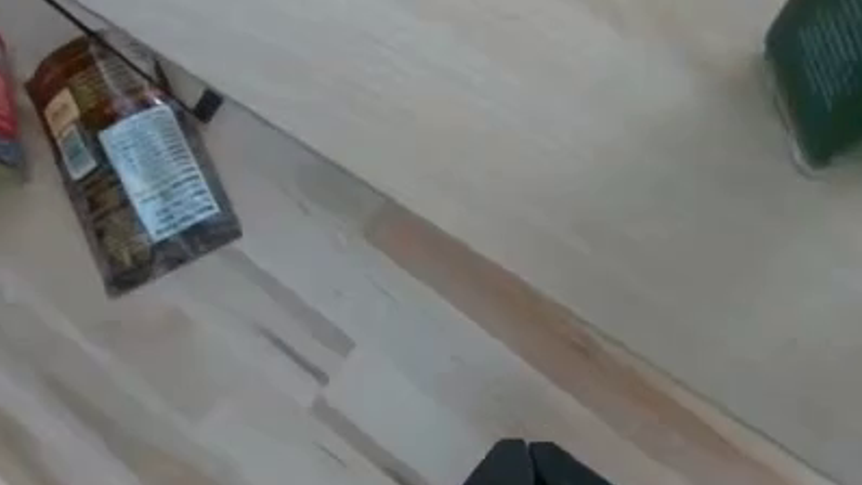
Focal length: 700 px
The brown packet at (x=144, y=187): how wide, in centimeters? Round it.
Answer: The brown packet at (x=144, y=187): about 8 cm.
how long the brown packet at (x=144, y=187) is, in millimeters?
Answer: It comes to about 129 mm.
